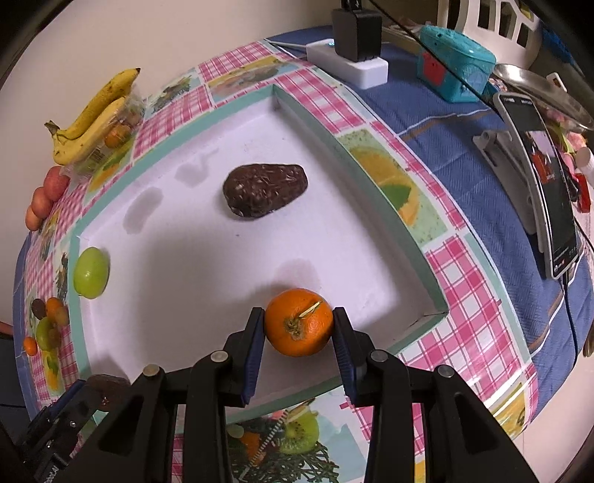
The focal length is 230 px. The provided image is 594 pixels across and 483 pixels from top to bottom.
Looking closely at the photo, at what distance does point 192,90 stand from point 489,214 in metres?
0.413

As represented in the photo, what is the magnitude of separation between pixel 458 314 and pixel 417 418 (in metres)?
0.073

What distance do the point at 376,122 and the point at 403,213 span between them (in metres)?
0.097

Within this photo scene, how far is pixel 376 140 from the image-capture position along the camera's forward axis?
0.554ft

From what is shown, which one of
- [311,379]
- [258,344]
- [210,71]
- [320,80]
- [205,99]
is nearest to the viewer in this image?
[258,344]

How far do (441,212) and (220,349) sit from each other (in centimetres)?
18.2

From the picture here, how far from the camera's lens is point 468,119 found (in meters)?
0.161

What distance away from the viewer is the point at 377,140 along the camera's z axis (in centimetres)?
16.9

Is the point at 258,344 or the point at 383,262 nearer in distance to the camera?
the point at 258,344

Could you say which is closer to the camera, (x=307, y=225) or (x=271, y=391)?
(x=271, y=391)

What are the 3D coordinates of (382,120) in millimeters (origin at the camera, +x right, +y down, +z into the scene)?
(81, -125, 174)

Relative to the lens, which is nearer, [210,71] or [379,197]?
[379,197]

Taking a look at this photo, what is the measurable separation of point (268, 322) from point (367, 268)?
69mm

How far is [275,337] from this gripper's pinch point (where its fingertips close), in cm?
2.7

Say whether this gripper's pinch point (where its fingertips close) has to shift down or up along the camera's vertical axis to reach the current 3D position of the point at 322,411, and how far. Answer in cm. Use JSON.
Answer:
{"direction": "down", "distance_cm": 5.9}

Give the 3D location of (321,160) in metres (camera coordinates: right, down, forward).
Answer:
(0.020, -0.073, 0.165)

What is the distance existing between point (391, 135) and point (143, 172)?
242 millimetres

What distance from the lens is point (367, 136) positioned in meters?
0.172

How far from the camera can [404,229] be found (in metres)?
0.112

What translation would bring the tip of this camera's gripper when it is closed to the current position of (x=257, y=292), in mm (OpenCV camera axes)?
(-26, -12, 14)

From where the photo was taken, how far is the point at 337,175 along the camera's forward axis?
15.7 centimetres

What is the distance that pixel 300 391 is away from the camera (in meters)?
0.107

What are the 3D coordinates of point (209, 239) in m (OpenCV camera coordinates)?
(-0.064, -0.012, 0.162)

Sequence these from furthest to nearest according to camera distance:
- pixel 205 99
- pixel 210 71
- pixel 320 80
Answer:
pixel 210 71 > pixel 205 99 > pixel 320 80

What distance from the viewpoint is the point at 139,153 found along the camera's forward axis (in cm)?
22.0

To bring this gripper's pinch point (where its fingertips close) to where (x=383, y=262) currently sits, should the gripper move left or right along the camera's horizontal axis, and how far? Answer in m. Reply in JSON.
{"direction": "right", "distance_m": 0.054}

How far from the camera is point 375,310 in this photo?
0.421 feet
